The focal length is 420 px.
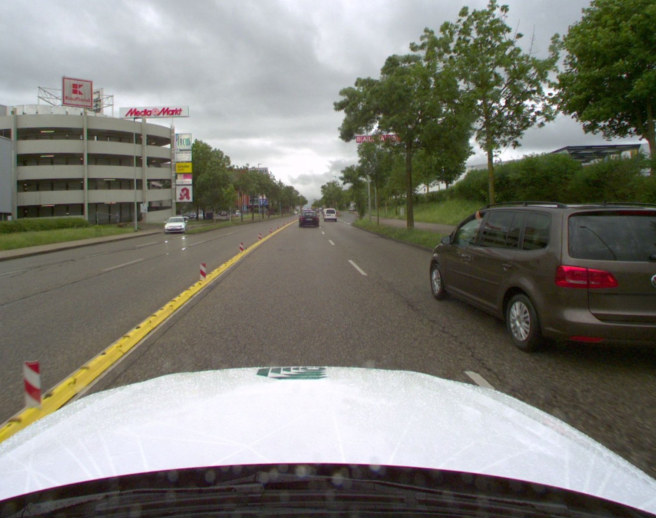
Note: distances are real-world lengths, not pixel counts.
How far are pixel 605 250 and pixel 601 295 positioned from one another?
37cm

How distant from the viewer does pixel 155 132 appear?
52524mm

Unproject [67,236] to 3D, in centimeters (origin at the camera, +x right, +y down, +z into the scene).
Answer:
(-1692, -140, 2570)

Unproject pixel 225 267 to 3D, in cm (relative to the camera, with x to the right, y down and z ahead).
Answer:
(-276, 20, 1114)

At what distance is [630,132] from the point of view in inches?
963

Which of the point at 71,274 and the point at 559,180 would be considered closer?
the point at 71,274

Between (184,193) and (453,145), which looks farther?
(184,193)

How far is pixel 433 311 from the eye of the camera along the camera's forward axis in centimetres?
659

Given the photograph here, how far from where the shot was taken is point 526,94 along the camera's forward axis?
1244cm

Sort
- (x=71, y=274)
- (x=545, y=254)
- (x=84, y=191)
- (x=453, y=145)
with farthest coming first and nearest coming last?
1. (x=84, y=191)
2. (x=453, y=145)
3. (x=71, y=274)
4. (x=545, y=254)

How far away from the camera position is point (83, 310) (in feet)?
21.7

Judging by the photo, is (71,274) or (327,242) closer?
(71,274)

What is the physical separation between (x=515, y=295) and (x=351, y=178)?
37.6 metres

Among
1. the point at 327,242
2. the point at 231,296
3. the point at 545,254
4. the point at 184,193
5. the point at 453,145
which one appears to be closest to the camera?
the point at 545,254

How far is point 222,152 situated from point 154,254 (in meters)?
55.2

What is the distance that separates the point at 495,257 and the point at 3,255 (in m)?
19.8

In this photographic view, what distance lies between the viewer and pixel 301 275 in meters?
9.95

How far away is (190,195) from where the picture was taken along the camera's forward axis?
58.2 meters

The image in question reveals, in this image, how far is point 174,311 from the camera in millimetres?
6399

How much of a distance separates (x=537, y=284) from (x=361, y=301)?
10.2 ft

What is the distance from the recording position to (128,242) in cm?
2504

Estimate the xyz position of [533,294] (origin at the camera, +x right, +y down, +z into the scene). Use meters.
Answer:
(2.07, 0.33, 4.63)

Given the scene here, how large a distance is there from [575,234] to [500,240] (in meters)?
1.05
